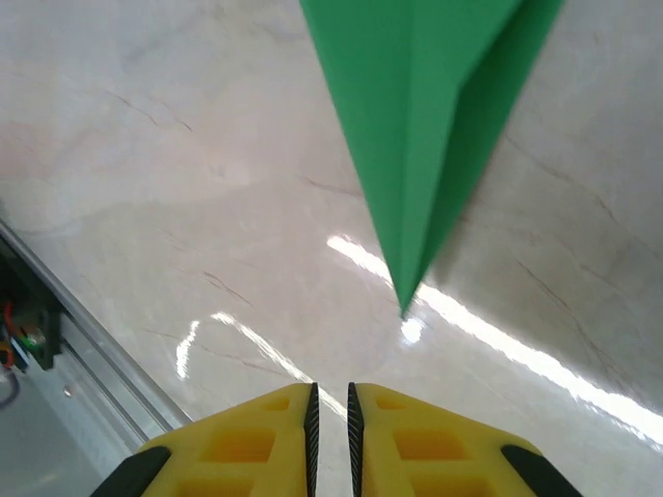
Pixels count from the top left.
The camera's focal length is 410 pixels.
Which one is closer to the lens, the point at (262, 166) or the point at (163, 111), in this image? The point at (262, 166)
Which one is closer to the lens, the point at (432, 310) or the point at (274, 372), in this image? The point at (432, 310)
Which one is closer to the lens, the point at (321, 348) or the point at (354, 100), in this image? The point at (354, 100)
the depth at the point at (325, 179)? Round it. 0.14 m
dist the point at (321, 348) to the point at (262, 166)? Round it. 0.07 m
